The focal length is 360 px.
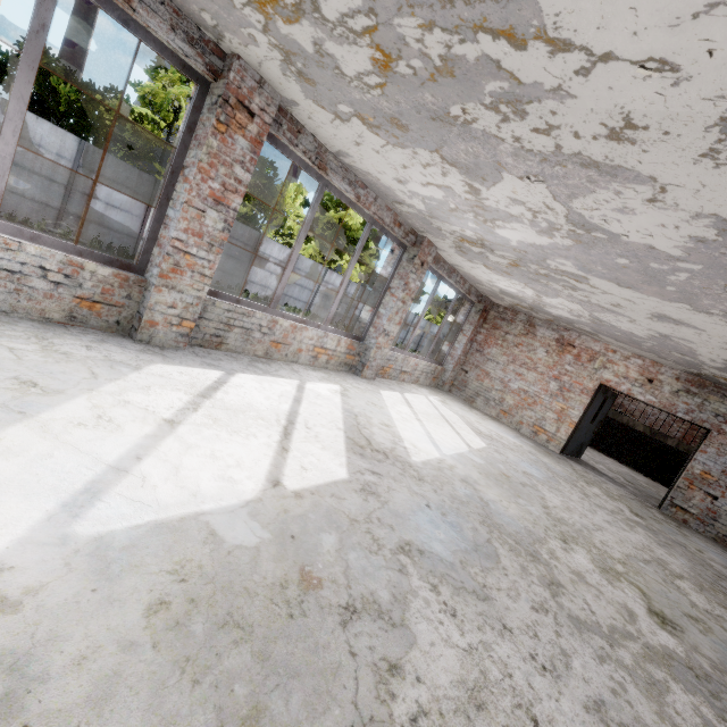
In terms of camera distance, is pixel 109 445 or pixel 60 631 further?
pixel 109 445

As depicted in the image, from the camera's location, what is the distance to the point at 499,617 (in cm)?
242

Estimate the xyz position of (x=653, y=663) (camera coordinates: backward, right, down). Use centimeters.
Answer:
(-269, 215, 222)

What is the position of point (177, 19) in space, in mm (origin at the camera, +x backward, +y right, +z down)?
(-3363, -1718, -3179)

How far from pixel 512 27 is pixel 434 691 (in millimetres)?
3448

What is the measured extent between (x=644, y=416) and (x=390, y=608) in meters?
18.7

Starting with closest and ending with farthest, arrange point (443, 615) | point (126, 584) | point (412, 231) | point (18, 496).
point (126, 584)
point (18, 496)
point (443, 615)
point (412, 231)

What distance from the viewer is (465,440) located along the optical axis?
6.68 metres

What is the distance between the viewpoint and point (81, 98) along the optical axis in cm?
1551

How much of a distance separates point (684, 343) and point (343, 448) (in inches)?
256

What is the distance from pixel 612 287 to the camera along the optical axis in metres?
5.32

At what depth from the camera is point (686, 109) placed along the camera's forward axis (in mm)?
2014

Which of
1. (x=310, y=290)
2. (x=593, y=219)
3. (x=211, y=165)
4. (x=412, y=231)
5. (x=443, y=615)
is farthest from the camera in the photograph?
(x=310, y=290)

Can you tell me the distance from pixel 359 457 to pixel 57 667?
2841mm

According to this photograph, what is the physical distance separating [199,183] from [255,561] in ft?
12.4

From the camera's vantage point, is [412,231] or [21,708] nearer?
[21,708]

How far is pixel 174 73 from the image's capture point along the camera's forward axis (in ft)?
57.4

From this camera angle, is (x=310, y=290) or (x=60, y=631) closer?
(x=60, y=631)

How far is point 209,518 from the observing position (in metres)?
2.11

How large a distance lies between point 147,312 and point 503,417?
977cm

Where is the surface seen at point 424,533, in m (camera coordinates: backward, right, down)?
(-3.00, 0.50, 1.40)

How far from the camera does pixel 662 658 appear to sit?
2814 millimetres

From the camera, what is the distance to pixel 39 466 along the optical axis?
1931mm
